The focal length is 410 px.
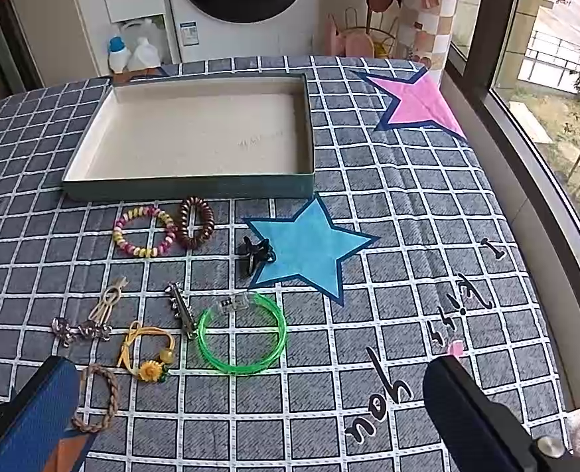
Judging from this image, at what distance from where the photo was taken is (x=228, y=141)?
0.498 m

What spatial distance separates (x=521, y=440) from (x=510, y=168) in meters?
1.262

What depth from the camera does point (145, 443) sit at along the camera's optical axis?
0.285m

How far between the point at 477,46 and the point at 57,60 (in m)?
1.442

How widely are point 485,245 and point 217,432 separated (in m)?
0.326

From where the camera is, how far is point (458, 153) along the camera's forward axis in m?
0.499

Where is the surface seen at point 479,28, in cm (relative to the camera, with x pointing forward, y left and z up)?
(113.8, -65.0, 68.8)

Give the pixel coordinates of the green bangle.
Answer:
[242, 332]

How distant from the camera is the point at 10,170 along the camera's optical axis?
19.12 inches

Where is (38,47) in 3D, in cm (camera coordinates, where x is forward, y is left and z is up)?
(107.4, 82.7, 64.6)

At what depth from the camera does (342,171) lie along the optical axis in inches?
18.55

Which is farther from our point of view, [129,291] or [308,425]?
[129,291]

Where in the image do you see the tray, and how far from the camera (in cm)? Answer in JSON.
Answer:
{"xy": [188, 188], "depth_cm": 42.9}

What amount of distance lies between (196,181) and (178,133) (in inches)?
5.08

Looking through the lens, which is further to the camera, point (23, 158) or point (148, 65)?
point (148, 65)

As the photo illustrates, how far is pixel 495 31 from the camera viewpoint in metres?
1.088

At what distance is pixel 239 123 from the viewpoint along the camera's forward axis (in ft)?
1.711

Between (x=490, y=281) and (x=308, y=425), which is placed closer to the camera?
(x=308, y=425)

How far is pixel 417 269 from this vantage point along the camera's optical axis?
1.279ft
